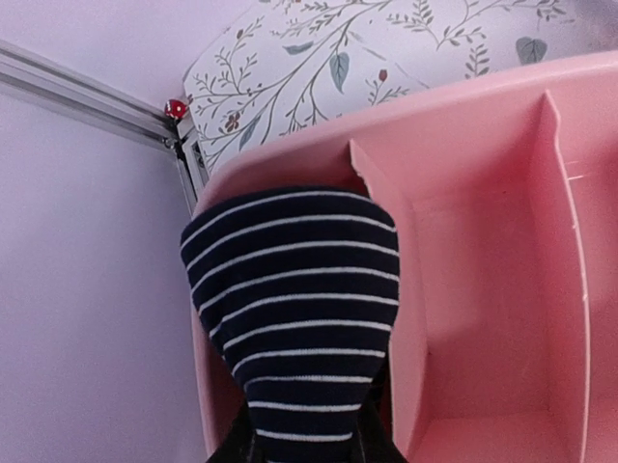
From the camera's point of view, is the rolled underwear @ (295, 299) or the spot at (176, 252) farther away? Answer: The spot at (176, 252) is deeper.
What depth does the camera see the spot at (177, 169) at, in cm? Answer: It's 32.7 cm away.
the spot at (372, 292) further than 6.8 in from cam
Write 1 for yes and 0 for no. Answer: 0
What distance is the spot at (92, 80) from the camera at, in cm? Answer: Approximately 24.3 cm.
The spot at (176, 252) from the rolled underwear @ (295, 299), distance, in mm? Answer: Estimated: 234 mm.
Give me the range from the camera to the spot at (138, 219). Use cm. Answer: I'd estimate 25.7 cm.
